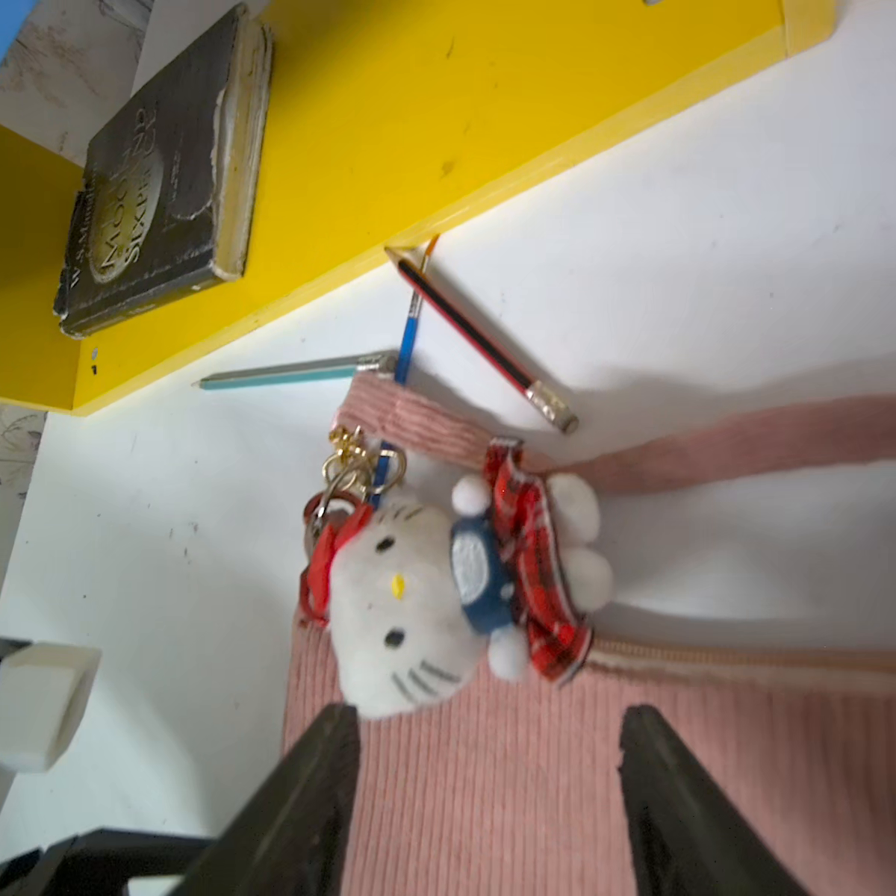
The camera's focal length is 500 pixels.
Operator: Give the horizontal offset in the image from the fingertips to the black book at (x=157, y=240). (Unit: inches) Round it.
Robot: 8 inches to the left
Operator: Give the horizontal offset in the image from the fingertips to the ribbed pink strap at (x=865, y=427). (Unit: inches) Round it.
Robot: 4 inches to the right
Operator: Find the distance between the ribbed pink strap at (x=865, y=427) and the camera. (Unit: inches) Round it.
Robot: 5 inches
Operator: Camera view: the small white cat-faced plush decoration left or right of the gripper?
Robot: Left
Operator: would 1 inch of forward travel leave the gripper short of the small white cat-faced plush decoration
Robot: Yep
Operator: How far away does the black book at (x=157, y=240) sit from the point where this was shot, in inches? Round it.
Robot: 12 inches
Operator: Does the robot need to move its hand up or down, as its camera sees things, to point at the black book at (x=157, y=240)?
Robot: Up
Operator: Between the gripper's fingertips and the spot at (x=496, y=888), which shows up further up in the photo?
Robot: The gripper's fingertips
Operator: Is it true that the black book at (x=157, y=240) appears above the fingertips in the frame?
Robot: Yep
